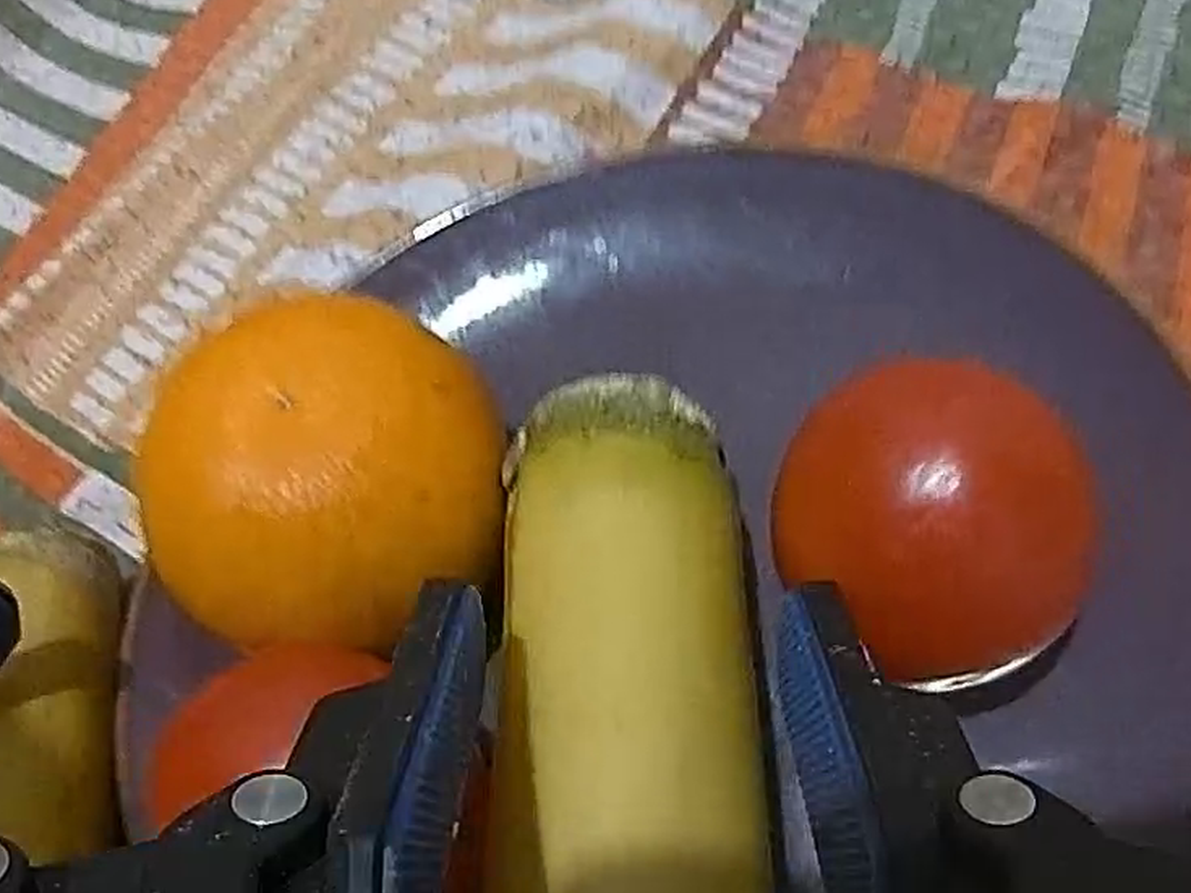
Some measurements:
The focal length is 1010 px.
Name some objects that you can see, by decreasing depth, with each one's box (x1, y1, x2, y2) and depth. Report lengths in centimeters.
- orange fruit: [133, 295, 506, 655]; 14.1 cm
- red tomato: [143, 643, 389, 831]; 12.2 cm
- red tomato: [771, 358, 1099, 682]; 11.9 cm

